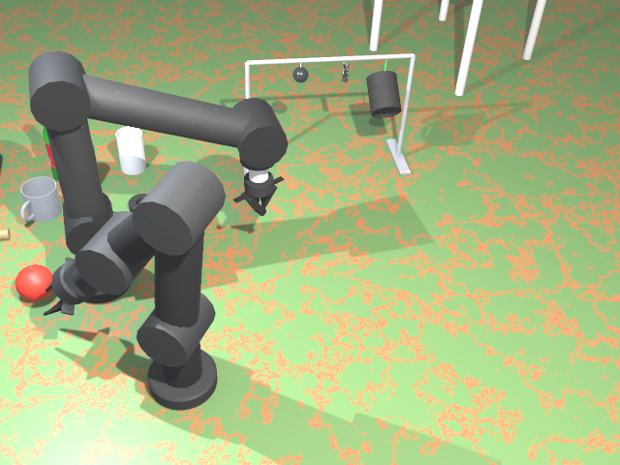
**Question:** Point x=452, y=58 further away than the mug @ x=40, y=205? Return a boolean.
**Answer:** true

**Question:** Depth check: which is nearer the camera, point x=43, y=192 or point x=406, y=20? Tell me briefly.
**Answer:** Point x=43, y=192, by the look of it.

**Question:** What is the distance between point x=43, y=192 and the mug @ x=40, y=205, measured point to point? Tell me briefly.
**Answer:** About 0.08m.

